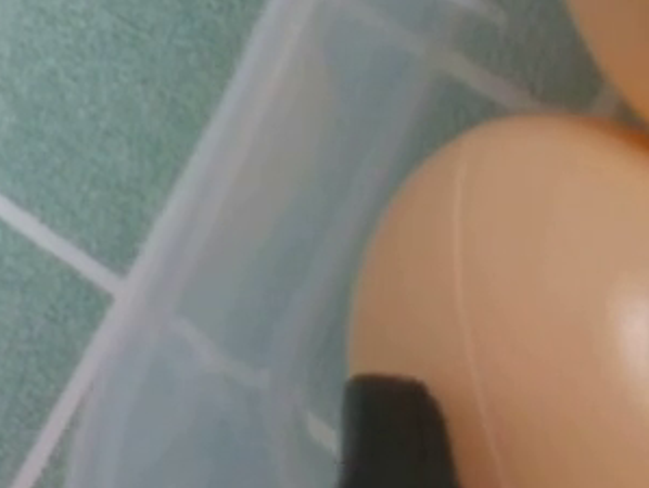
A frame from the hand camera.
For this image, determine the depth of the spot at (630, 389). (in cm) 11.0
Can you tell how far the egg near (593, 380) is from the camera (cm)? 11.0
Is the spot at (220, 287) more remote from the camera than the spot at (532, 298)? Yes
